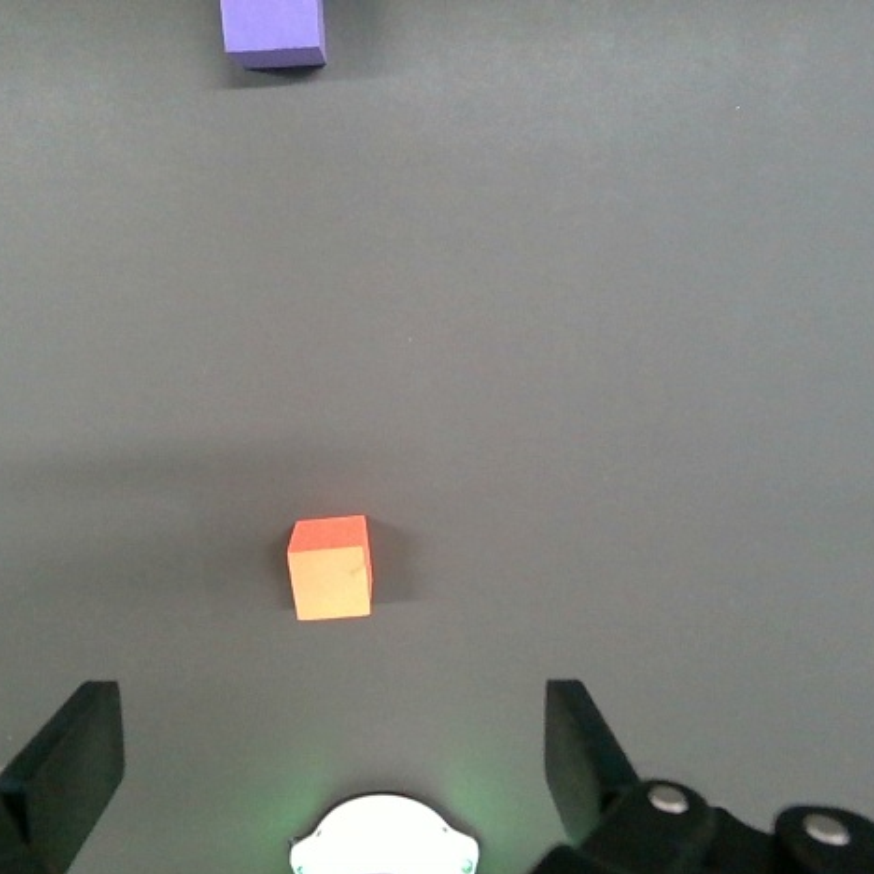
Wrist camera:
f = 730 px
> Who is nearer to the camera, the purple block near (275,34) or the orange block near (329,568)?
purple block
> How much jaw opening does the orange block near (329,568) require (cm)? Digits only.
6.6
